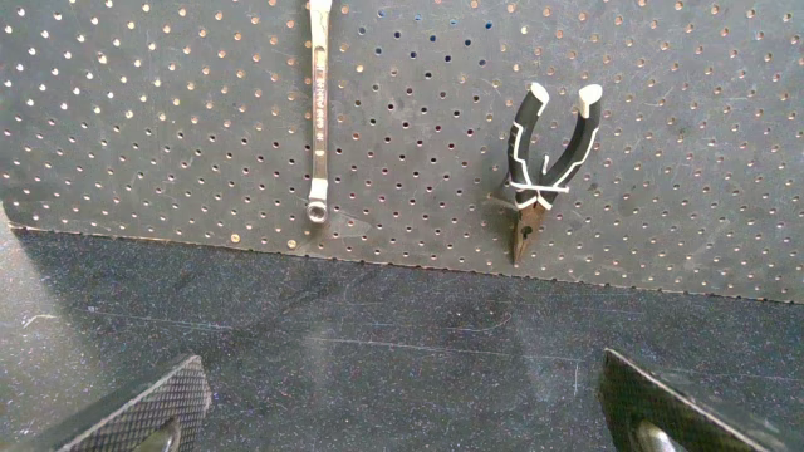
Vertically, in the gripper's view, how far is the silver wrench from the jaws' center line? Answer: 74 mm up
how far forward must the claw go to be level with the pegboard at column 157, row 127 Answer: roughly 246 mm
Which way must you shift to be aligned with the silver wrench: left or right? Answer: left
How far would the fingers have to move in a straight line to touch the pliers? Answer: roughly 245 mm
Operator question: is the pegboard to the gripper's left in this view? Answer: yes
What is the depth value of the silver wrench? Answer: roughly 275 mm
